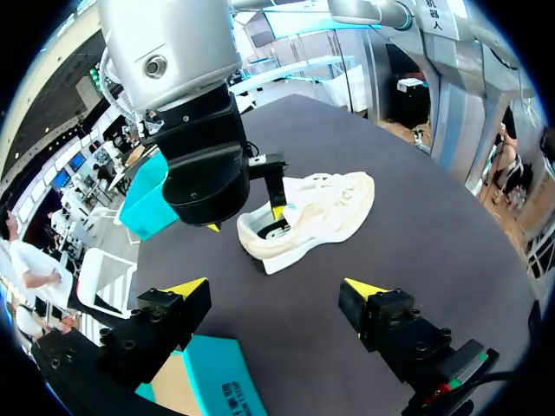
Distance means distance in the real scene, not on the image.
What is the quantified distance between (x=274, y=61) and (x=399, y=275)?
6280 mm

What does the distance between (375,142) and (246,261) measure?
50.0cm

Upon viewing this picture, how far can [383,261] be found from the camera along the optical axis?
0.281 m

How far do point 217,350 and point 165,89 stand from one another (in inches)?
12.06

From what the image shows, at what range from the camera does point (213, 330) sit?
0.961ft

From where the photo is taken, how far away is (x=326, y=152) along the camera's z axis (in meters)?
0.513

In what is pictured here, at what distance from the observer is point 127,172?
1.336m

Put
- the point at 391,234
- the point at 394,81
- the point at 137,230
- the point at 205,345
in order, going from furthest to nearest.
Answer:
1. the point at 394,81
2. the point at 137,230
3. the point at 391,234
4. the point at 205,345

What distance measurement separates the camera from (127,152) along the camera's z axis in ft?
5.984

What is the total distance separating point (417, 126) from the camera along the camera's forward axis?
1.540 meters

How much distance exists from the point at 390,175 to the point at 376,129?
239mm

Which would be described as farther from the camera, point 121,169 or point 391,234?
point 121,169

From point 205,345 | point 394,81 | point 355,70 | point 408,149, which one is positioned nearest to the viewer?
point 205,345

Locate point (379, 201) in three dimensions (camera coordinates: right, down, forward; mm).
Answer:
(227, -24, 357)

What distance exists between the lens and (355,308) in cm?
8.3

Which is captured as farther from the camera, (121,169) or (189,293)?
(121,169)

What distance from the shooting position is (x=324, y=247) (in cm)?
33.9

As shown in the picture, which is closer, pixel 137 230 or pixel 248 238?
pixel 248 238

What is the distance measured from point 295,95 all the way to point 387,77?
4.286 feet

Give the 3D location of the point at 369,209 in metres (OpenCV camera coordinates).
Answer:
(0.184, -0.006, 0.327)

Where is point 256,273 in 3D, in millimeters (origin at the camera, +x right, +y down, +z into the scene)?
(-39, 122, 350)

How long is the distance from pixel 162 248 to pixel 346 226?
518 mm

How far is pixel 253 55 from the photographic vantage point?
4237mm
